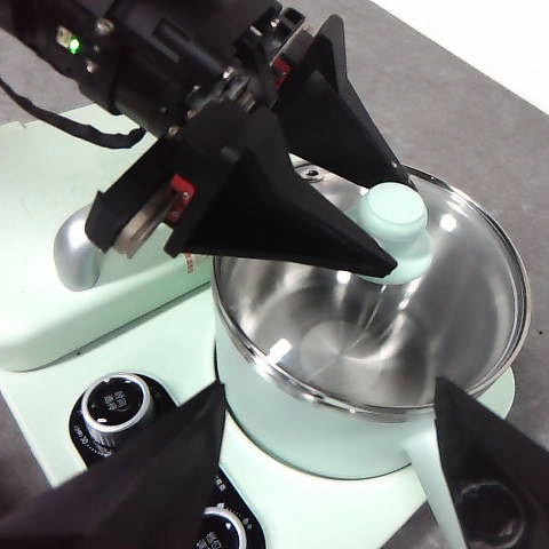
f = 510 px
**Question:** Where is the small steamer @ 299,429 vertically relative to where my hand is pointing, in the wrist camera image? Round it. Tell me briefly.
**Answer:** Move 8 cm down.

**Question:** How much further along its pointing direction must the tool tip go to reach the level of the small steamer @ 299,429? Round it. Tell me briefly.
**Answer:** Approx. 9 cm.

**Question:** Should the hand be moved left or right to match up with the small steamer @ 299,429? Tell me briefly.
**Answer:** Left.

